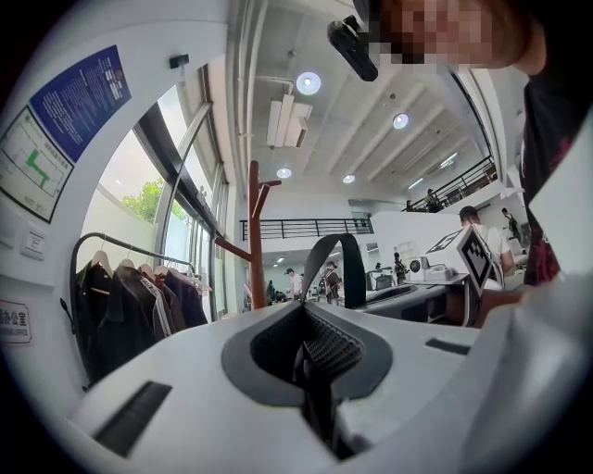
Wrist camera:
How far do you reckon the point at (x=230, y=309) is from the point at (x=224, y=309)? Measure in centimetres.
14 cm

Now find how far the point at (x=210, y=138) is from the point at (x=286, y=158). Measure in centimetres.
293 cm

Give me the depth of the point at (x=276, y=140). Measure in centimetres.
361 cm

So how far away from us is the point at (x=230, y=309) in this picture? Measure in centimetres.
307 cm

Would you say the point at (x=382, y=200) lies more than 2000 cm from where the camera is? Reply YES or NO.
NO

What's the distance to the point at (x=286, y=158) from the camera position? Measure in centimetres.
486 cm

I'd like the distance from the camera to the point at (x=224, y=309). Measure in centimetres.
301 cm

